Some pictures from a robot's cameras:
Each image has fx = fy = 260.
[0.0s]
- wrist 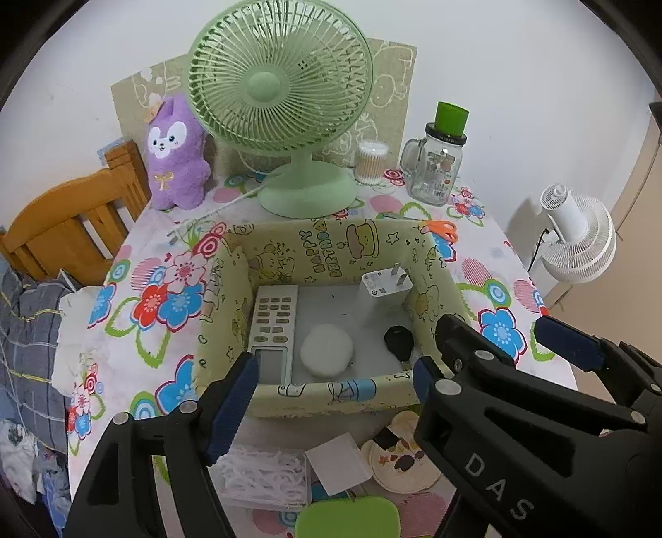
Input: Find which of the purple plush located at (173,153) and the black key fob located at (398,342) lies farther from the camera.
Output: the purple plush
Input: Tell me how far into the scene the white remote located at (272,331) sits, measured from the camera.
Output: ~242 mm
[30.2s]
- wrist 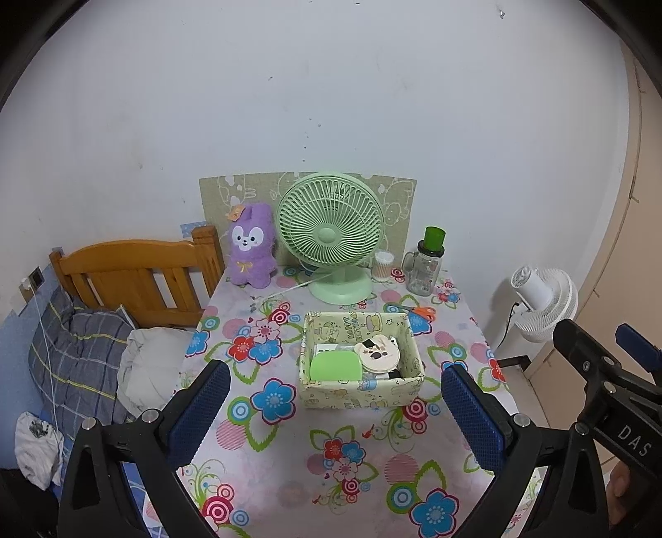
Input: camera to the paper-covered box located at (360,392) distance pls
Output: ~378 mm
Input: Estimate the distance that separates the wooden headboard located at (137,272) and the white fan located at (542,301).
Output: ~1457 mm
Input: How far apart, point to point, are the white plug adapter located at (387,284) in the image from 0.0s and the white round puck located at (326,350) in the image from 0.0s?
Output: ~85 mm
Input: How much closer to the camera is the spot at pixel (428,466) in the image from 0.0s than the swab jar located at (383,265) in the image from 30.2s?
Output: 522 mm
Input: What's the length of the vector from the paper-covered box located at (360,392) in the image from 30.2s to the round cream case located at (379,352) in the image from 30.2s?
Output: ~91 mm
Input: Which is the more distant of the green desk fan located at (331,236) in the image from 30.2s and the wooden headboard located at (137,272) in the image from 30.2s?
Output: the wooden headboard
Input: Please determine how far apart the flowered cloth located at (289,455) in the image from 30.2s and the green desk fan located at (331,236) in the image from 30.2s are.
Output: ~407 mm
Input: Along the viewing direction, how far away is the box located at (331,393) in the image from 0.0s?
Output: ~140 mm
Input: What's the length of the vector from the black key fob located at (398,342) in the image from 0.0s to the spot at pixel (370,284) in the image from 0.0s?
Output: ~73 mm
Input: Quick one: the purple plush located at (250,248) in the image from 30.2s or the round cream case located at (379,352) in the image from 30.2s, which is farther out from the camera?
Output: the purple plush
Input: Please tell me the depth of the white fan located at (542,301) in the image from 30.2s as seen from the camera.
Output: ~670 mm
